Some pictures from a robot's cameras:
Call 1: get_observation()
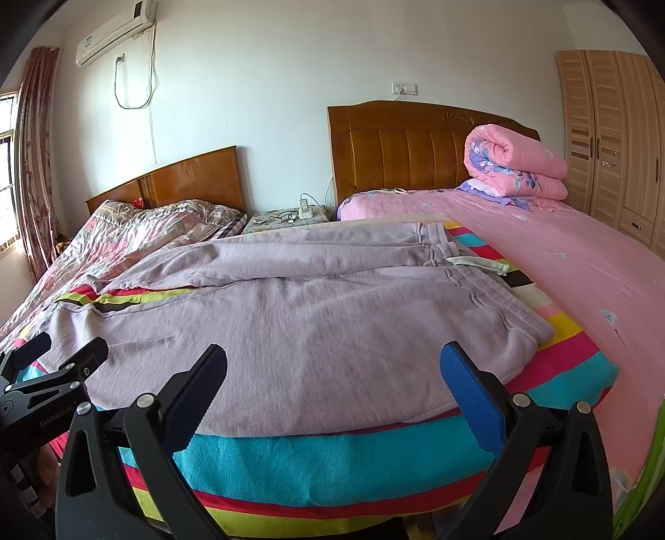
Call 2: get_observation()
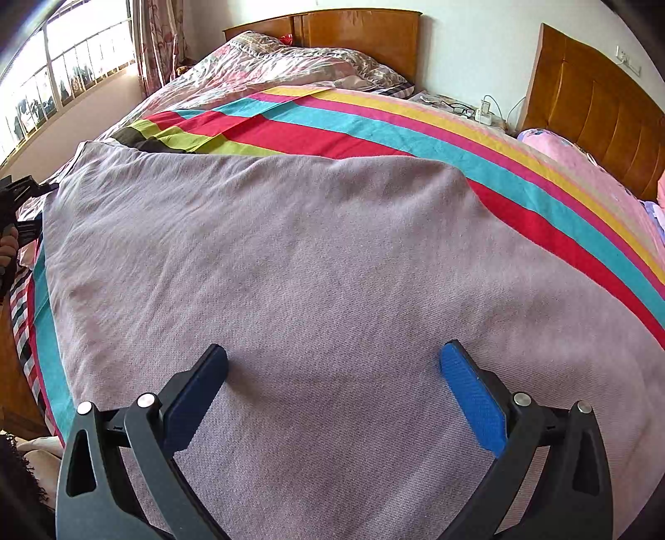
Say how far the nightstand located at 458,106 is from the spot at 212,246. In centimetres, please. Roughly 131.7 cm.
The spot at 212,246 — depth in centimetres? Roughly 15.0 cm.
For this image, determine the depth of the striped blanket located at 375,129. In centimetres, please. Roughly 26.2 cm.
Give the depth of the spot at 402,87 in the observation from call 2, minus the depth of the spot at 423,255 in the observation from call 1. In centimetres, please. 61.8 cm.
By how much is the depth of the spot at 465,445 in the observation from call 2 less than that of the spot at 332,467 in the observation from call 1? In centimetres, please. 7.0 cm.
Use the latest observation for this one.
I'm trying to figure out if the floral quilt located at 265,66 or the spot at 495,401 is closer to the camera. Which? The spot at 495,401.
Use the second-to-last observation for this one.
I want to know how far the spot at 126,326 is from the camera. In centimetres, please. Roughly 31.3 cm.
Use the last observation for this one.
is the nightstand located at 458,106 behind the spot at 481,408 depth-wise Yep.
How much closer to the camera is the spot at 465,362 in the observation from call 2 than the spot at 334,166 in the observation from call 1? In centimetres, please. 140.1 cm.
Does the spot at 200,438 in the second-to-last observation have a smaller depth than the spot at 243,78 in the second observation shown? Yep.
